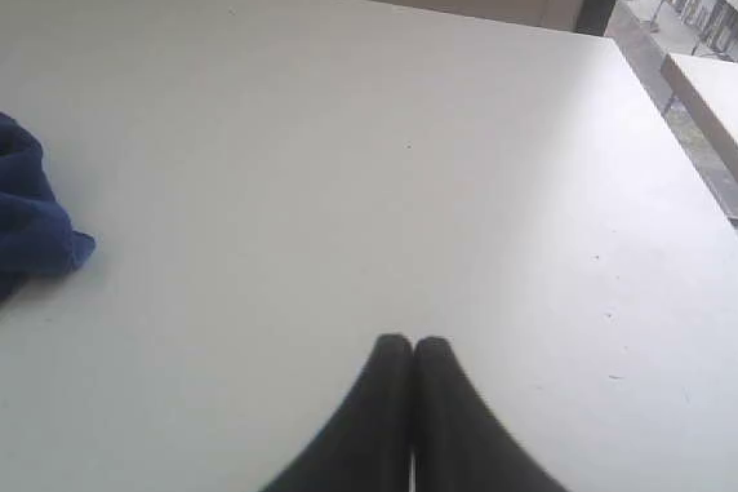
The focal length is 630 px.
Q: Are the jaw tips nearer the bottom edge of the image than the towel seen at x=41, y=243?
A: Yes.
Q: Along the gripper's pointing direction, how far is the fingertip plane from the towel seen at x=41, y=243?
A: 179 mm ahead.
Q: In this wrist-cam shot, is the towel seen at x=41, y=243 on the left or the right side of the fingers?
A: Hmm, left.
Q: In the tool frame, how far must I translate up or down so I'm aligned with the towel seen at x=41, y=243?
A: Shift 45 mm down.
